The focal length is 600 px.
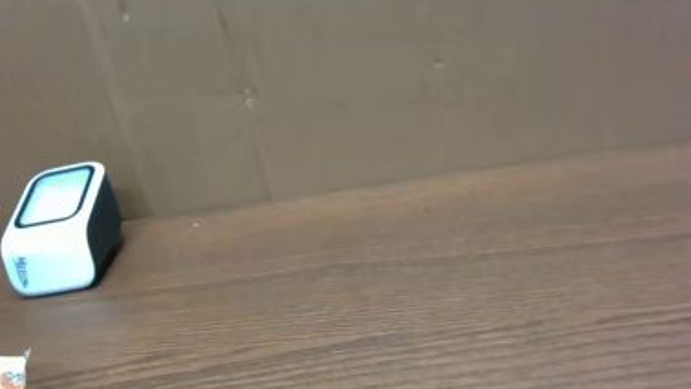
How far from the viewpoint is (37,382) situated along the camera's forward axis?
0.42 m

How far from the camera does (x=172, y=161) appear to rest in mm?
647

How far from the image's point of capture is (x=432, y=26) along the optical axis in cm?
56.6

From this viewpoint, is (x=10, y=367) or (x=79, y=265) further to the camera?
(x=79, y=265)

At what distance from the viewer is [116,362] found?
426 millimetres

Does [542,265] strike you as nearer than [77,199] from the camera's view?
Yes

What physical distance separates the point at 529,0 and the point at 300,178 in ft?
0.91

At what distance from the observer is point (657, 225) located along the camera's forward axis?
1.541 ft

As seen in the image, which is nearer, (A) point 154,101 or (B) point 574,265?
(B) point 574,265

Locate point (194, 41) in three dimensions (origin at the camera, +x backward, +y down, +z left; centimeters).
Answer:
(-58.8, -15.4, 15.2)

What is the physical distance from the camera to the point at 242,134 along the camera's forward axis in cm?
62.7

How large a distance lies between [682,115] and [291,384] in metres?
0.45

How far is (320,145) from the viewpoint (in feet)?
2.05

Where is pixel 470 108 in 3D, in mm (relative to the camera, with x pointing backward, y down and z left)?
(-596, -83, -120)

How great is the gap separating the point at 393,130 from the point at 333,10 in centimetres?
13.2

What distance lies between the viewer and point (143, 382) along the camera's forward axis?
0.40m

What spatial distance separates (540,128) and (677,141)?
0.13m

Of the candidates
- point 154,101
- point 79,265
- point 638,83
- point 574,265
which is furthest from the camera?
point 154,101

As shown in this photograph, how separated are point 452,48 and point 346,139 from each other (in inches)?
5.34

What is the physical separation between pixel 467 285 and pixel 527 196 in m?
0.15

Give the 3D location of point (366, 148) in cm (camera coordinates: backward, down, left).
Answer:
(-62.3, -4.7, -2.0)

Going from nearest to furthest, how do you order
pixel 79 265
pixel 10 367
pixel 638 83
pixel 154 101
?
pixel 10 367
pixel 79 265
pixel 638 83
pixel 154 101

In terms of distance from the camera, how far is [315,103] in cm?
60.6
